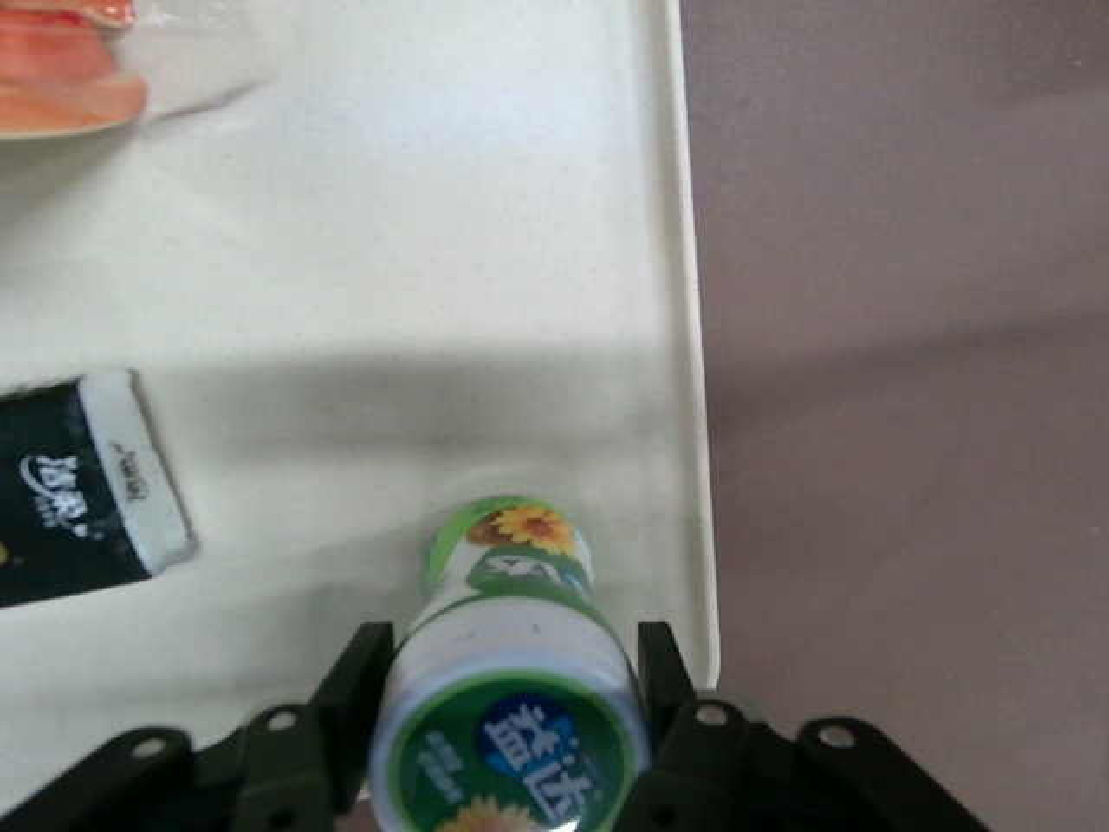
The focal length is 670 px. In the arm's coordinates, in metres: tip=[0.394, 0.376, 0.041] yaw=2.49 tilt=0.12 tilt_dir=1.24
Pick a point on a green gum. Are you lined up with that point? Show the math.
Green gum: pixel (510, 668)
Spot straight below the gripper: (520, 646)
Offset right in the picture ≈ -0.001 m
Offset up in the picture ≈ 0.017 m (as if seen from straight overhead; perspective puts the point's pixel below the landing spot)
Picture right, in the arm's axes = (cos(yaw), sin(yaw)) = (cos(2.49), sin(2.49)) = (-0.795, 0.606)
Picture up, in the arm's axes = (-sin(yaw), cos(yaw)) = (-0.606, -0.795)
Move = offset right × picture right + offset up × picture up = -0.001 × (-0.795, 0.606) + 0.017 × (-0.606, -0.795) = (-0.010, -0.014) m
Target = tip + move = (0.394, 0.376) + (-0.010, -0.014) = (0.384, 0.362) m
Length of the move = √((-0.010)² + (-0.014)²) = 0.017 m
Lined up (within 0.02 m)? 0.017 < 0.02, so yes
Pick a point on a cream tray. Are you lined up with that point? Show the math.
Cream tray: pixel (434, 226)
Spot straight below the gripper: (520, 646)
Offset right in the picture ≈ -0.021 m
Offset up in the picture ≈ 0.096 m
Picture right, in the arm's axes = (cos(yaw), sin(yaw)) = (cos(2.49), sin(2.49)) = (-0.795, 0.606)
Picture up, in the arm's axes = (-sin(yaw), cos(yaw)) = (-0.606, -0.795)
Move = offset right × picture right + offset up × picture up = -0.021 × (-0.795, 0.606) + 0.096 × (-0.606, -0.795) = (-0.041, -0.089) m
Target = tip + move = (0.394, 0.376) + (-0.041, -0.089) = (0.353, 0.287) m
Length of the move = √((-0.041)² + (-0.089)²) = 0.098 m
Lined up (within 0.02 m)? 0.098 ≥ 0.02, so no
